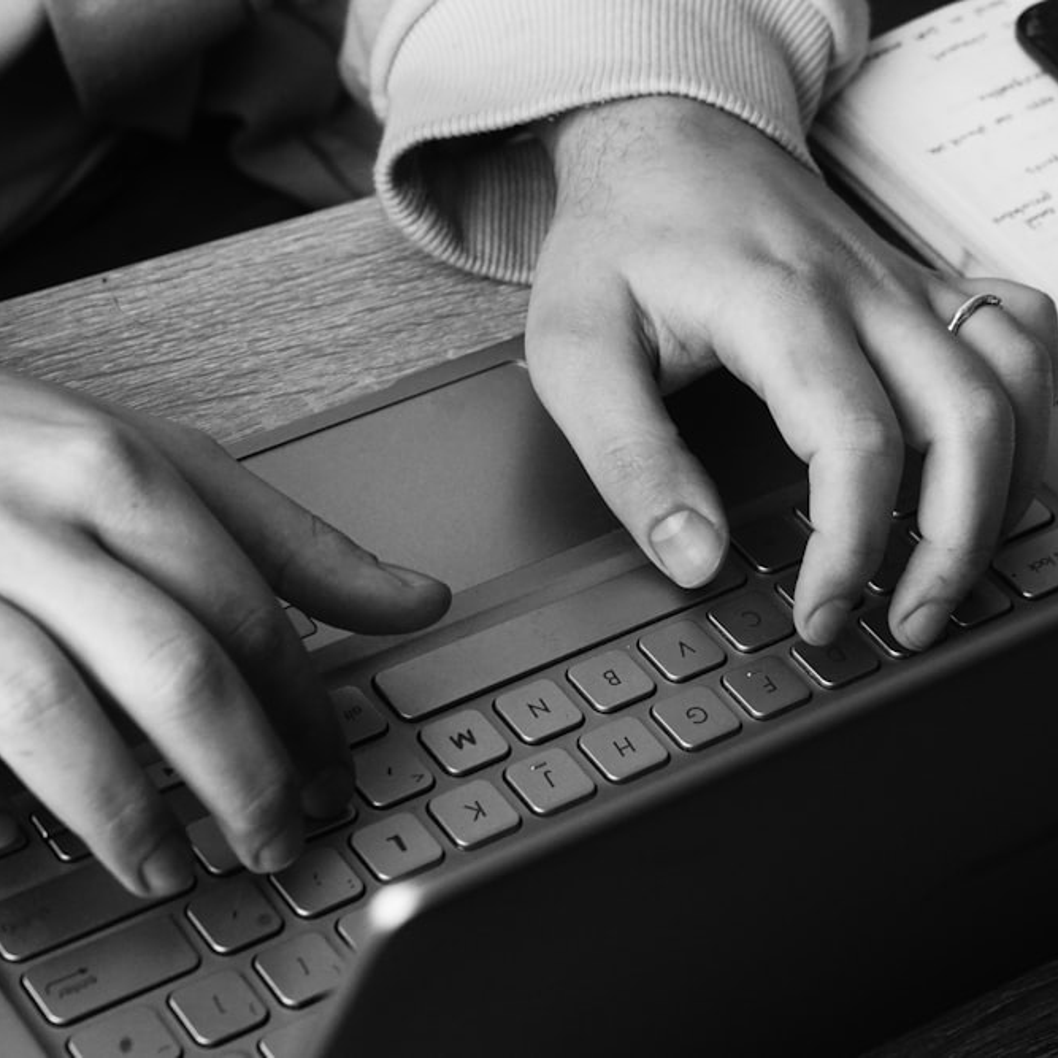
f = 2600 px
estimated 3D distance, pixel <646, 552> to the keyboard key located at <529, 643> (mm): 42
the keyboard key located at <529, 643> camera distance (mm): 643
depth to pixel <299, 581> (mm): 624
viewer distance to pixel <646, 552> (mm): 662
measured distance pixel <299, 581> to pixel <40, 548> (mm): 68
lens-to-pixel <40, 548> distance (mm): 587
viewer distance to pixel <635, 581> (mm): 662
